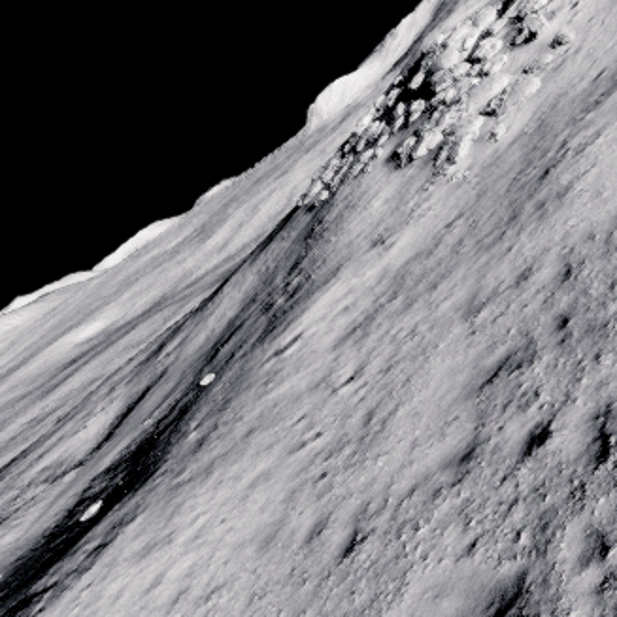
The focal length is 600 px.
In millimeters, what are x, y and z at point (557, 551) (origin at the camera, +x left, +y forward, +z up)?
(-2797, 6326, -2735)

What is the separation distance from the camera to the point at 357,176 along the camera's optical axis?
24948mm

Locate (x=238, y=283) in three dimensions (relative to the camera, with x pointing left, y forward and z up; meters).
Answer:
(3.30, 31.49, 1.20)

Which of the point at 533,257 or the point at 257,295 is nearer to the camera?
the point at 533,257

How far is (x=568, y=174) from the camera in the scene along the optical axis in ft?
41.0

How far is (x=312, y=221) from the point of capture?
2689 centimetres

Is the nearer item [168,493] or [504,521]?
[504,521]

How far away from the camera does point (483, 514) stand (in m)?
7.55

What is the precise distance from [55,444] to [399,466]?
3028cm

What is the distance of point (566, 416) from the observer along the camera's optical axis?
7716 mm

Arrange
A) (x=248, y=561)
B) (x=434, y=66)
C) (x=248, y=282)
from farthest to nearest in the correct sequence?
(x=248, y=282) → (x=434, y=66) → (x=248, y=561)

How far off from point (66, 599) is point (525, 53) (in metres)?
19.8

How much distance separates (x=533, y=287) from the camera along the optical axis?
1057 cm

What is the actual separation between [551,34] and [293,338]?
1251 centimetres

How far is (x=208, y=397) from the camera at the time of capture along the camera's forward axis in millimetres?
18984

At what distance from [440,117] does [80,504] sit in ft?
57.8

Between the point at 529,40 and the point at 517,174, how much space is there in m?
7.76

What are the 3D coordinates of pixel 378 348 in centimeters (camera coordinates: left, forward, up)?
(-161, 1339, -89)

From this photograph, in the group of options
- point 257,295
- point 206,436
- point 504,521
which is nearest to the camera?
point 504,521

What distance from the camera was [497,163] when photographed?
16.0m

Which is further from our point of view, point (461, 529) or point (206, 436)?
point (206, 436)

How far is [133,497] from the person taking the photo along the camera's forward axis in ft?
53.8

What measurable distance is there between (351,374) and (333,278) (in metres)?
6.20
